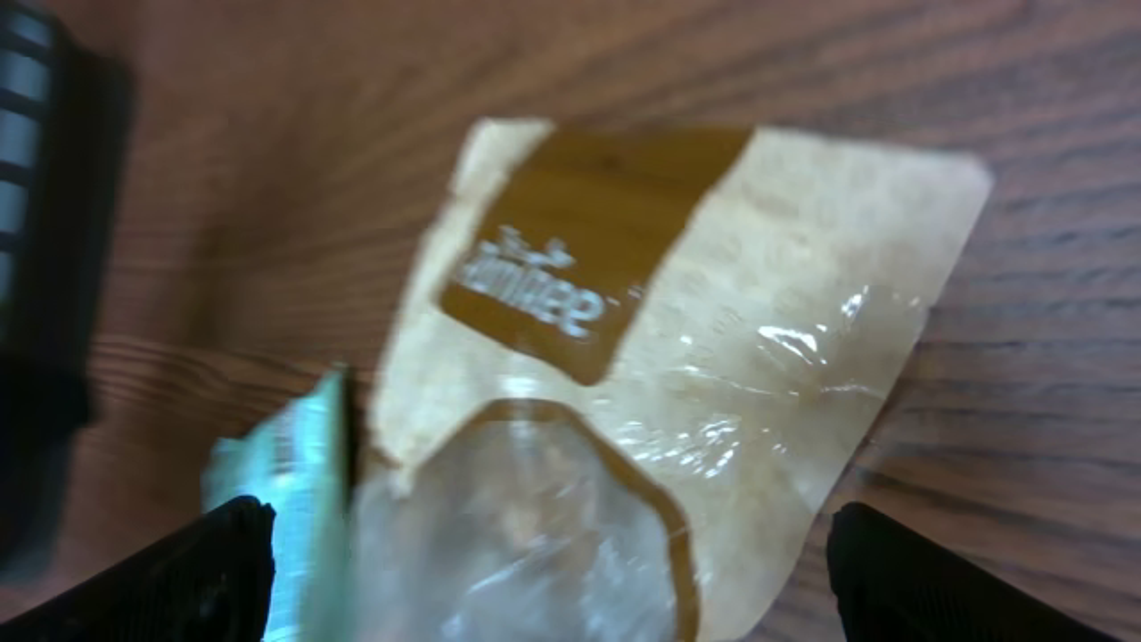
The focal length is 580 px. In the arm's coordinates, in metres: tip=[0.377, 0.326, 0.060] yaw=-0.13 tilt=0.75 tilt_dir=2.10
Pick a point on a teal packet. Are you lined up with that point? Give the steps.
Teal packet: pixel (282, 466)
Spot straight below the gripper: (630, 505)
Gap right in the picture ≈ -0.140 m
Gap up in the picture ≈ -0.002 m
Picture right, in the arm's axes = (cos(yaw), sin(yaw)) = (cos(-0.13), sin(-0.13)) = (0.992, -0.130)
Picture up, in the arm's axes = (-sin(yaw), cos(yaw)) = (0.130, 0.992)
Move = gap right × picture right + gap up × picture up = -0.140 × (0.992, -0.130) + (-0.002) × (0.130, 0.992) = (-0.139, 0.016) m
Target = tip + move = (0.377, 0.326) + (-0.139, 0.016) = (0.238, 0.342) m
Distance to move = √((-0.139)² + 0.016²) = 0.140 m
Lined up (within 0.02 m)? 0.140 ≥ 0.02, so no
